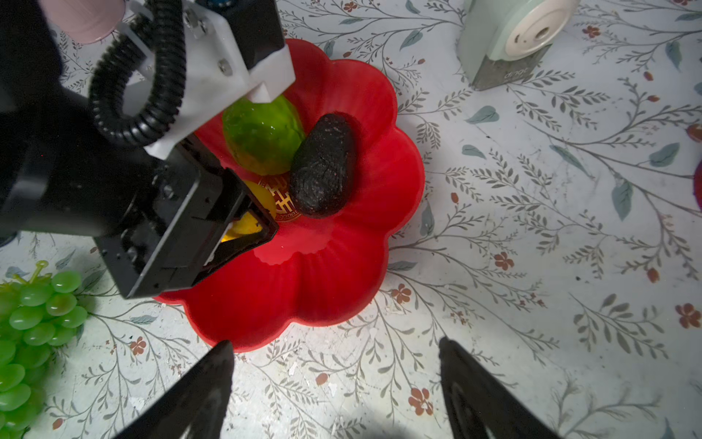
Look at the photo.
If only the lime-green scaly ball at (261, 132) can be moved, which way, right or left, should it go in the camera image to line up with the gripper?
right

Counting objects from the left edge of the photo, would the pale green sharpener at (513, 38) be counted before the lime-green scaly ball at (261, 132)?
no

